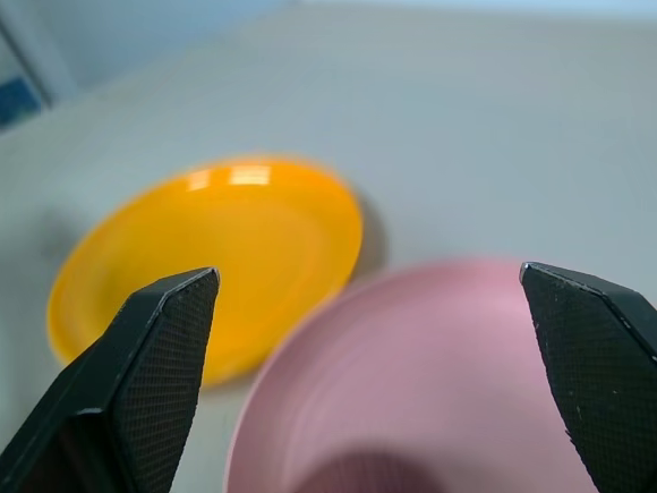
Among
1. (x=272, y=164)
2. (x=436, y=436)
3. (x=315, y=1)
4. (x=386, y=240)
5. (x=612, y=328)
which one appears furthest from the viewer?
(x=315, y=1)

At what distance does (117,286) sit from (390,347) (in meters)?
0.186

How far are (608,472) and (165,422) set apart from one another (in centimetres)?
7.3

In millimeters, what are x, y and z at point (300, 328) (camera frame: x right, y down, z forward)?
(-13, 40, 216)

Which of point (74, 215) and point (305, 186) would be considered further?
point (74, 215)

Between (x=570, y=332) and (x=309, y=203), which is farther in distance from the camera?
(x=309, y=203)

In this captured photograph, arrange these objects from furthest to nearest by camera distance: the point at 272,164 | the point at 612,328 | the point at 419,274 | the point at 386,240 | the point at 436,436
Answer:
the point at 272,164
the point at 386,240
the point at 419,274
the point at 436,436
the point at 612,328

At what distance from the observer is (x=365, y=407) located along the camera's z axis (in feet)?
0.643

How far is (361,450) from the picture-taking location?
182mm

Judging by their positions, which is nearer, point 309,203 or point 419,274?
point 419,274

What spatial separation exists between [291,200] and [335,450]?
185 millimetres

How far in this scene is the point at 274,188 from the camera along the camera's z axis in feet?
1.095

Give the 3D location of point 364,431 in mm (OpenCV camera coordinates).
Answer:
(15, 79, 188)

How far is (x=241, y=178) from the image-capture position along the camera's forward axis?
1.133 feet

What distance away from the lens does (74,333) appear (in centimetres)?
25.2

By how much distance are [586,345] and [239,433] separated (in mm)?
142

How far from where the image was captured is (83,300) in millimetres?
278

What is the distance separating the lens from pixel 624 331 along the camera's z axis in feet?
0.224

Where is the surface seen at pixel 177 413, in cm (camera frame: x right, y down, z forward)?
(-2.6, 2.9, 7.6)

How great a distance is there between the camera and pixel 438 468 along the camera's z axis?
0.562 ft

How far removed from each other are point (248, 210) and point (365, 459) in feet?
0.664

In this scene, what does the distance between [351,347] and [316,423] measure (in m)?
0.041

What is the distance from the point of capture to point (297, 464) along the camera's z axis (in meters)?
0.180
